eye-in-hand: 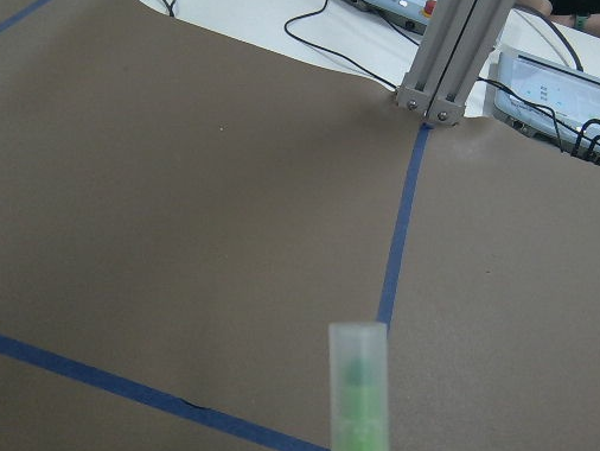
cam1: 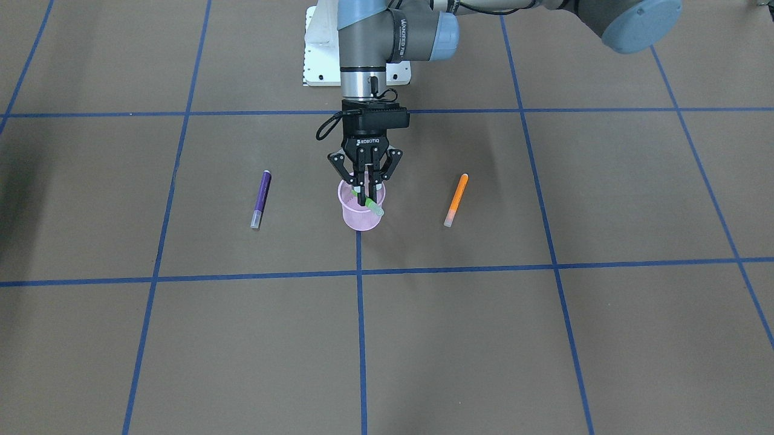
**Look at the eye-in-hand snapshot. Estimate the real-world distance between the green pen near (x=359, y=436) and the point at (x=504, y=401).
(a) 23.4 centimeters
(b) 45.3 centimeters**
(a) 23.4 centimeters

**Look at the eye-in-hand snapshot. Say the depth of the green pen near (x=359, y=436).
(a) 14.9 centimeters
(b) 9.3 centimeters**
(a) 14.9 centimeters

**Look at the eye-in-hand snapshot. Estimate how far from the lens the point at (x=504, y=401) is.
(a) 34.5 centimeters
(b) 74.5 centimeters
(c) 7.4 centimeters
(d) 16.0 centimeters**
(a) 34.5 centimeters

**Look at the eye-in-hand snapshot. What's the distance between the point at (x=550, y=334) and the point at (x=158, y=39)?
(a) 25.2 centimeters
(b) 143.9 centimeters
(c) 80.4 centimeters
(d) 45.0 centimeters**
(d) 45.0 centimeters

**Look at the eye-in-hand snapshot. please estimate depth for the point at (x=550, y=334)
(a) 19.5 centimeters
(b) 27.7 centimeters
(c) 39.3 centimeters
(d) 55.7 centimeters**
(c) 39.3 centimeters

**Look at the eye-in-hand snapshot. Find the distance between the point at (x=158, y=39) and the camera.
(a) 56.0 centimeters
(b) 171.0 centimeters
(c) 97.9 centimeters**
(a) 56.0 centimeters

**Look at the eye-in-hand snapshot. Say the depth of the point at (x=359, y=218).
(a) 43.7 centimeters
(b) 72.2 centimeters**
(a) 43.7 centimeters

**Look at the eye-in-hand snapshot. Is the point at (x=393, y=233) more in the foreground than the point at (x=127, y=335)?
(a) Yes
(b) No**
(b) No

